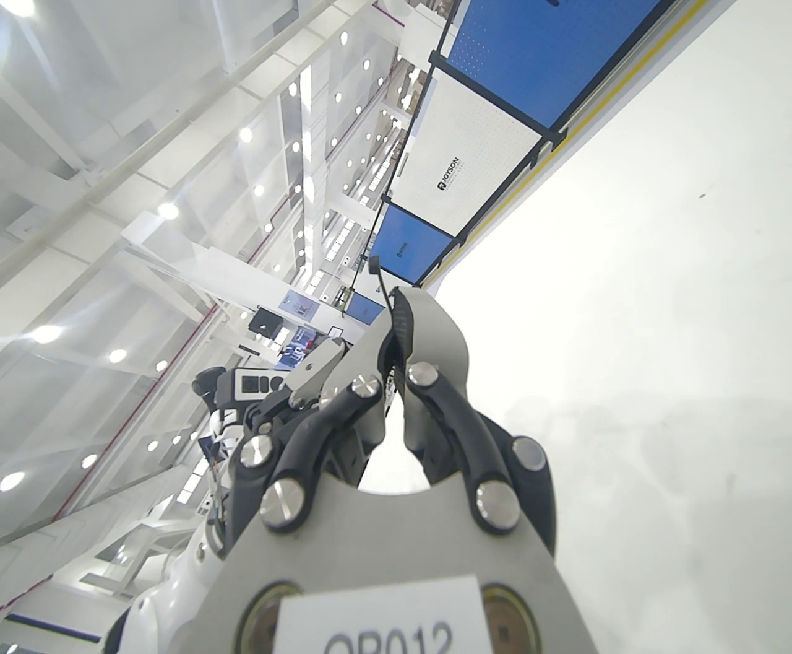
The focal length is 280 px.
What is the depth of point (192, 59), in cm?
365.4
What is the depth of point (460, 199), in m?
2.728
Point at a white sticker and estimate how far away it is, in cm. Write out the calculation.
Pixel: (424, 616)
Edges: (278, 614), (484, 614)
Apparent span = 484 - 278 = 206 px
Actual span: about 3.2 cm
Depth = focal length * actual span / apparent span = 280 * 3.2 / 206 = 4.3 cm
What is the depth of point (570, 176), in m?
0.371
